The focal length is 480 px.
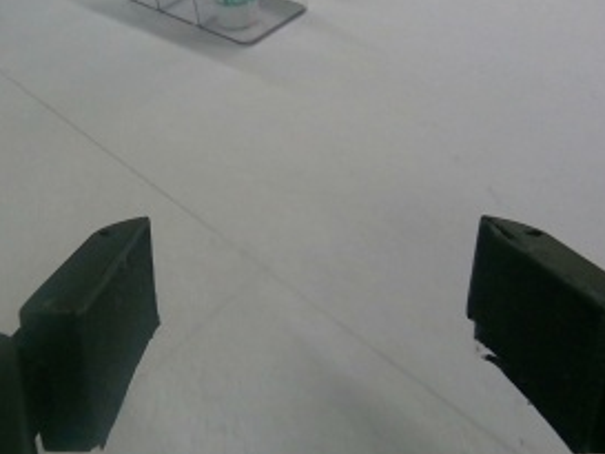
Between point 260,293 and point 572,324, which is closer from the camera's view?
point 572,324

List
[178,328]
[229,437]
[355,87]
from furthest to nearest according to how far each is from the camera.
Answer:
1. [355,87]
2. [178,328]
3. [229,437]

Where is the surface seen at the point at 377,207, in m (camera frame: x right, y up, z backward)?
(0.030, 0.008, -0.199)

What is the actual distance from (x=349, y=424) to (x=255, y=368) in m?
0.034

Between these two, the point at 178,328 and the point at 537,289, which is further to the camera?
the point at 178,328

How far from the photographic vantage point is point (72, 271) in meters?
0.075

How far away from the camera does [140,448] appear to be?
142 millimetres

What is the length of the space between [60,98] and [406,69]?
0.629 ft

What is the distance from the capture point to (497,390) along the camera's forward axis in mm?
150

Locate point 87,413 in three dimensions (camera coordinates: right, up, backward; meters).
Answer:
(-0.031, -0.027, -0.068)

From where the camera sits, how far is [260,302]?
0.566 feet

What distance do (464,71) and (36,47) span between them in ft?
0.867

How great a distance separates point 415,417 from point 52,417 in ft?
0.356

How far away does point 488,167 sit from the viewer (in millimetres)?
211

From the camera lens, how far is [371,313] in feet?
0.553

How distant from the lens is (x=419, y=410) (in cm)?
14.7

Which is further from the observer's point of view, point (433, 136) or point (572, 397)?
point (433, 136)

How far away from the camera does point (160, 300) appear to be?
0.174 m

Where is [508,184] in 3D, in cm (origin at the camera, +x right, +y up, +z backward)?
(8.4, 1.7, -20.4)

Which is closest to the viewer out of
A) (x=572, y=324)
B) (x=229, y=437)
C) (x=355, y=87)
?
(x=572, y=324)

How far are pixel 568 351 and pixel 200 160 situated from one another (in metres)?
0.177

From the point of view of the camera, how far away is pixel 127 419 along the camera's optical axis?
5.80 inches

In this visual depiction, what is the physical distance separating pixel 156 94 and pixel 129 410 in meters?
0.173
